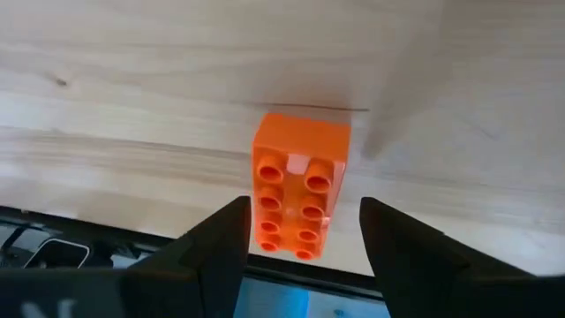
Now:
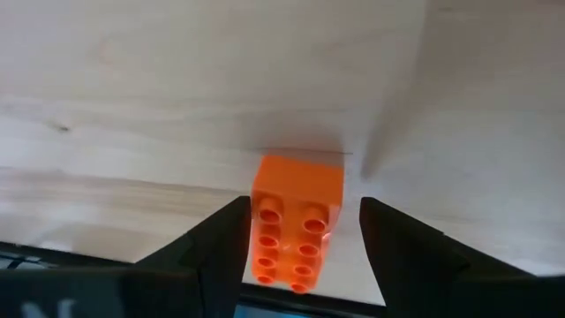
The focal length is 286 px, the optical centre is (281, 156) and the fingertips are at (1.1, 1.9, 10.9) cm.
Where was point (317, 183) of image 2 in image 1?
[323, 140]
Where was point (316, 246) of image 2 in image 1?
[321, 208]
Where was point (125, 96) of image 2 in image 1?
[124, 43]
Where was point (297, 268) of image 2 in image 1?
[301, 233]
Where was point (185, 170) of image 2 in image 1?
[185, 129]
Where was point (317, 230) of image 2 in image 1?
[321, 188]
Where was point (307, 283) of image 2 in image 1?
[313, 249]
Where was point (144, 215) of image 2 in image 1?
[147, 180]
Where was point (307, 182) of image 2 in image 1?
[312, 138]
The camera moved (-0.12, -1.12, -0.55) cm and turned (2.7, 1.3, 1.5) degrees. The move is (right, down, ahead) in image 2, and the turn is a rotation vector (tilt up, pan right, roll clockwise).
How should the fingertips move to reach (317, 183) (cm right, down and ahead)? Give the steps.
Same point in image 1: (323, 140)
Lens distortion: small
With the camera's turn undone = (323, 140) rotated by (-2.7, -1.3, -1.5) degrees = (316, 153)
Parallax in y = 153 - 183 = -30 px
Pixels from centre = 153 - 156 = -3 px
Depth = (focal length * move down - pixels from centre * move ahead) / parallax = (286 * (-1.12) - (-3) * (-0.55)) / (-30) = (-320.32 - 1.65) / (-30) = -321.97 / (-30) = 10.7 cm
Right of the camera = (x - centre x) * depth / focal length = (317 - 281) * 10.7 / 286 = 1.3 cm
Down from the camera = (y - centre y) * depth / focal length = (183 - 156) * 10.7 / 286 = 1.0 cm
Offset = (right, down, depth) - fingertips = (1.3, 1.0, 10.7) - (1.1, 1.9, 10.9) = (0.2, -0.9, -0.2) cm
Between the fingers? yes
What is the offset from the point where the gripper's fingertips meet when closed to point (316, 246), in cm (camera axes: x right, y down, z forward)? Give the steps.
Same point in image 1: (321, 208)
Lens distortion: small
With the camera's turn undone = (321, 208) rotated by (-2.7, -1.3, -1.5) degrees = (316, 221)
Parallax in y = 221 - 246 = -25 px
Pixels from centre = 221 - 156 = 65 px
Depth = (focal length * move down - pixels from centre * move ahead) / parallax = (286 * (-1.12) - 65 * (-0.55)) / (-25) = (-320.32 - (-35.75)) / (-25) = -284.57 / (-25) = 11.4 cm
Right of the camera = (x - centre x) * depth / focal length = (316 - 281) * 11.4 / 286 = 1.4 cm
Down from the camera = (y - centre y) * depth / focal length = (246 - 156) * 11.4 / 286 = 3.6 cm
Offset = (right, down, depth) - fingertips = (1.4, 3.6, 11.4) - (1.1, 1.9, 10.9) = (0.3, 1.7, 0.5) cm
Between the fingers? no
